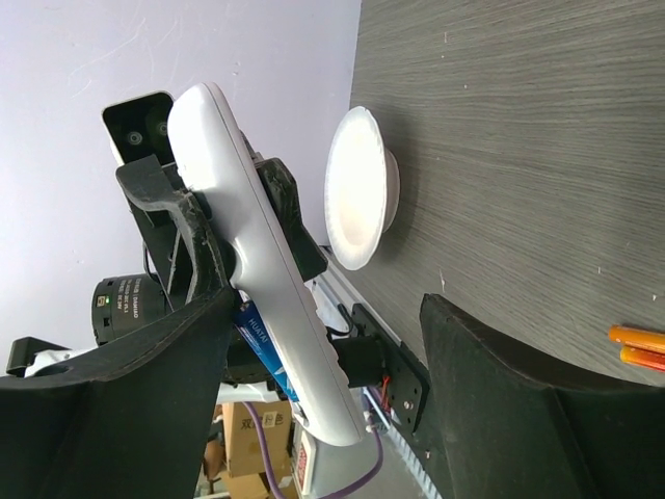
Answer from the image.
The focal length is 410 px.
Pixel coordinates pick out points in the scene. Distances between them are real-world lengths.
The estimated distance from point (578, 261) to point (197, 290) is 24.1 cm.
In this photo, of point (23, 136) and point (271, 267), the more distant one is point (23, 136).
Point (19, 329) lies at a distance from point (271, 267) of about 72.3 cm.
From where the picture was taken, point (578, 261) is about 26.5 cm away.
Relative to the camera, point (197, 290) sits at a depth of 14.7 cm.
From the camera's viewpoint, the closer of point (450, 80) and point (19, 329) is point (450, 80).
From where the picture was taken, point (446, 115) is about 39.8 cm away.
